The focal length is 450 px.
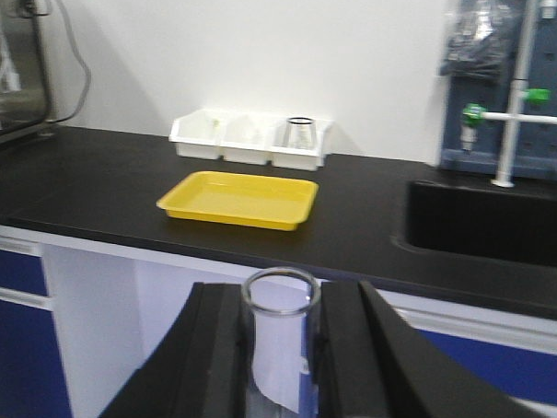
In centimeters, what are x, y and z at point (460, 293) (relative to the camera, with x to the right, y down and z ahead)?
(31.1, 14.4, 78.6)

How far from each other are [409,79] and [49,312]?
118.2 centimetres

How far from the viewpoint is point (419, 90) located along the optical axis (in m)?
1.382

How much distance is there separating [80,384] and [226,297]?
1.356m

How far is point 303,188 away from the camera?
1.158 meters

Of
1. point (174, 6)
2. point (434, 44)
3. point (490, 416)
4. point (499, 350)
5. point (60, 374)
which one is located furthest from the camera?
point (174, 6)

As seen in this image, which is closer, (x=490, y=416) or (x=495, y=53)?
(x=490, y=416)

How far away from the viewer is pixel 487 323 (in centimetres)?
80.8

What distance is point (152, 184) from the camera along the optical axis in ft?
3.966

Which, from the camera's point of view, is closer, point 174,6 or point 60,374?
point 60,374

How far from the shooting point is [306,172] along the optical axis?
1.332 m

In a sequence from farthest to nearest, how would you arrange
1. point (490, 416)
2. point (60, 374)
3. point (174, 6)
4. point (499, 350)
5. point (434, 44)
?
point (174, 6)
point (434, 44)
point (60, 374)
point (499, 350)
point (490, 416)

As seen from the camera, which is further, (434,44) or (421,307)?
(434,44)

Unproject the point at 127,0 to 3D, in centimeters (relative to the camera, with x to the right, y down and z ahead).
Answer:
(-51.0, -70.7, 152.5)

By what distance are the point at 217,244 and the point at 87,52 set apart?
1.118 metres

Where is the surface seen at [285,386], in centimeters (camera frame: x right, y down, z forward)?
(0.2, 4.0, 10.3)

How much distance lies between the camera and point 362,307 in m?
0.108

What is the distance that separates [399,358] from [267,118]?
1497 mm

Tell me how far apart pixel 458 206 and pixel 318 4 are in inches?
28.71

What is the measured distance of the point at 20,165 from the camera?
4.383 feet

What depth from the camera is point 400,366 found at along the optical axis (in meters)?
0.080

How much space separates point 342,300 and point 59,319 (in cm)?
120.9

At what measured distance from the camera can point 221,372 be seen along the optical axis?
8.4cm
